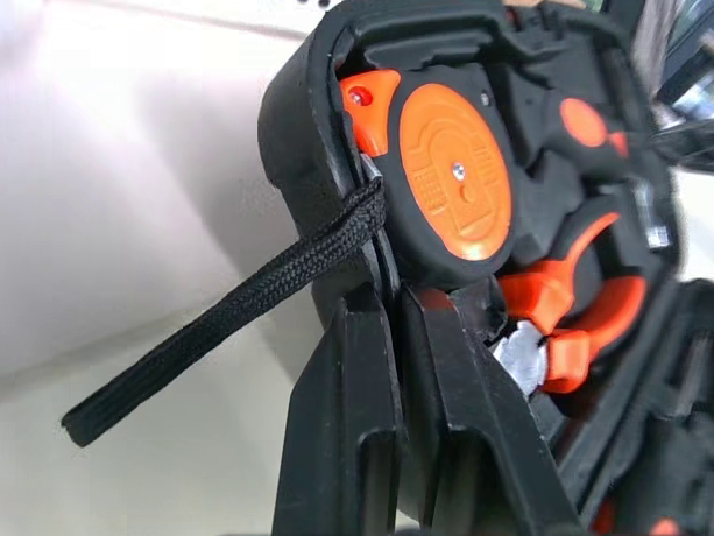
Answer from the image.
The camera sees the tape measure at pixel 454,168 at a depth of 0.12 m.
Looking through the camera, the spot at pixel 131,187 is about 0.16 m away.
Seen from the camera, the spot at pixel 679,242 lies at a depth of 0.20 m.
